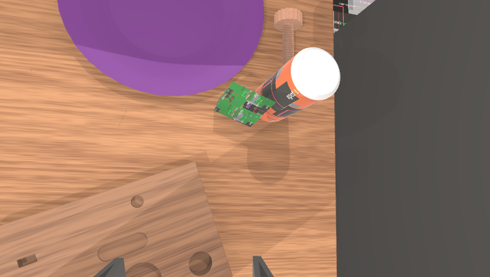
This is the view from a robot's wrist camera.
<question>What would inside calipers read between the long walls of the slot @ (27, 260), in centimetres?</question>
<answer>0.7</answer>
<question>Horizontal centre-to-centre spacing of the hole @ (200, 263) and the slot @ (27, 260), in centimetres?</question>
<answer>16.7</answer>
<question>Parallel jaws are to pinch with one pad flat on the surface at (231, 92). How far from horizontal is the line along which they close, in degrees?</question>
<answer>12</answer>
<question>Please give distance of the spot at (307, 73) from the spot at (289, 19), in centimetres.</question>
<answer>15.0</answer>
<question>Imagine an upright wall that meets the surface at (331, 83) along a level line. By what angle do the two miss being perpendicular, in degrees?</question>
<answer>0</answer>
